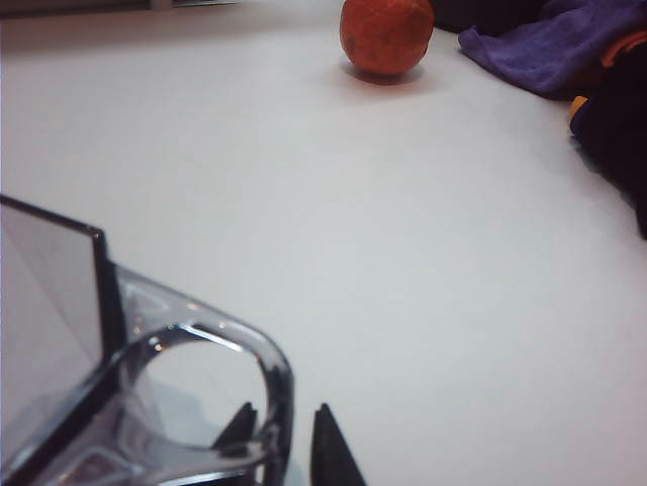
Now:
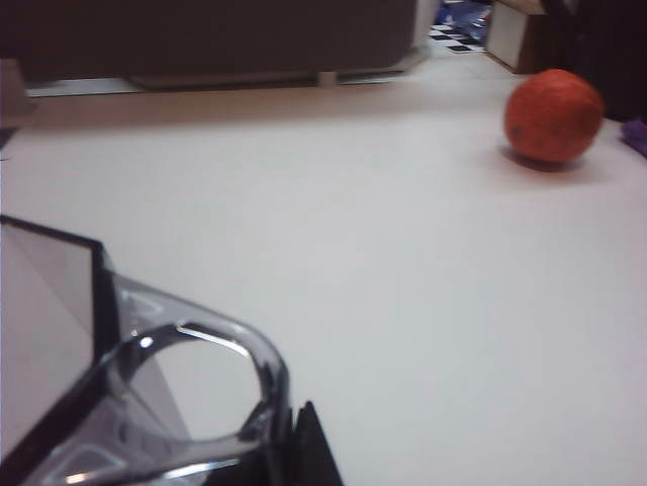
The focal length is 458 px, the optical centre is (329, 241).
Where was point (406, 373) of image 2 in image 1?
[223, 294]
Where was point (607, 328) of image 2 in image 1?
[427, 225]
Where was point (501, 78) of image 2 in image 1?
out of view
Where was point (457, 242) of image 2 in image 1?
[290, 159]
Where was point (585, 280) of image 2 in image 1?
[412, 184]
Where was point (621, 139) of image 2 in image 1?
[459, 50]
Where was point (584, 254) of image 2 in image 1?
[414, 159]
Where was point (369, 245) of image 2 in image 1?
[194, 170]
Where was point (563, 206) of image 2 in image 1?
[399, 116]
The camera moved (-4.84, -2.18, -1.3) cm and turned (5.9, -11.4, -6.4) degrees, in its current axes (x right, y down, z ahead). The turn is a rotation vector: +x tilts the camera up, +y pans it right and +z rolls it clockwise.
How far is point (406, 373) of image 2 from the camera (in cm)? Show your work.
In image 1: (223, 294)
Lens distortion: small
Without the rotation = (223, 294) rotated by (-5.9, 11.4, 6.4) degrees = (307, 333)
Disparity in x = 307 - 406 = -99 px
Pixels from centre = 307 - 329 = -22 px
Depth = (focal length * move right - pixels from centre * move ahead) / disparity = (458 * (-4.84) - (-22) * (-1.3)) / (-99) = (-2216.72 - 28.6) / (-99) = -2245.32 / (-99) = 22.7 cm
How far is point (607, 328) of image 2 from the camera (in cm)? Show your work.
In image 1: (427, 225)
Lens distortion: small
Without the rotation = (427, 225) rotated by (-5.9, 11.4, 6.4) degrees = (527, 290)
Disparity in x = 527 - 607 = -80 px
Pixels from centre = 527 - 329 = 198 px
Depth = (focal length * move right - pixels from centre * move ahead) / disparity = (458 * (-4.84) - 198 * (-1.3)) / (-80) = (-2216.72 - (-257.4)) / (-80) = -1959.32 / (-80) = 24.5 cm
